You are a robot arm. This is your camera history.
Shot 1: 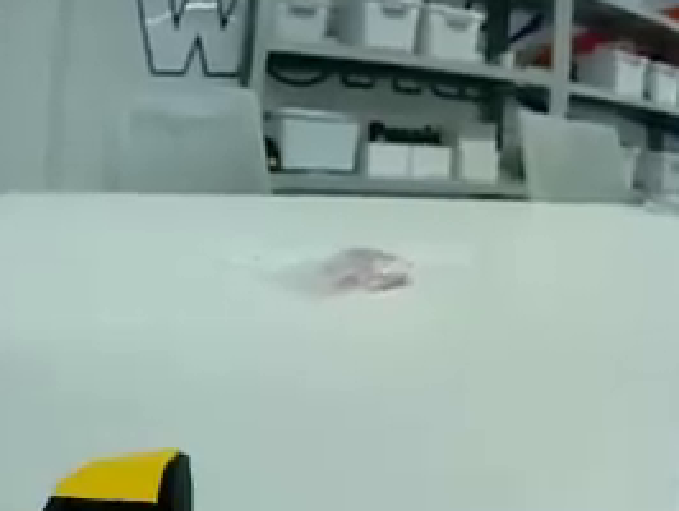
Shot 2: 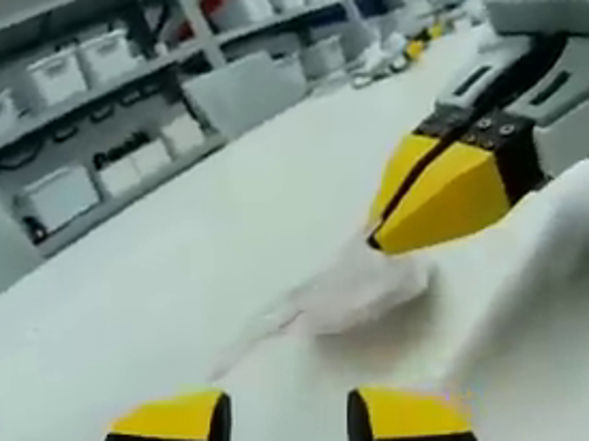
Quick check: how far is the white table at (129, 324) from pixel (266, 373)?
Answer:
~20.5 centimetres.
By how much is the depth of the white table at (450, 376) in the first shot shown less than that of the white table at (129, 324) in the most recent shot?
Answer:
7.0 centimetres.
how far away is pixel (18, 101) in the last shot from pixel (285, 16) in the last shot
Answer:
~212.9 centimetres.
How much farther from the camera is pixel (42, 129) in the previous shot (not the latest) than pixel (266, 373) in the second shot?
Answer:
271.6 centimetres.
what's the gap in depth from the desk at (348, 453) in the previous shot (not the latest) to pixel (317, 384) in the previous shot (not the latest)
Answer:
~6.9 centimetres.
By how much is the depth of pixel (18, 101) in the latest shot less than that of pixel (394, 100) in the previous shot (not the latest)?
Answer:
70.9 centimetres.
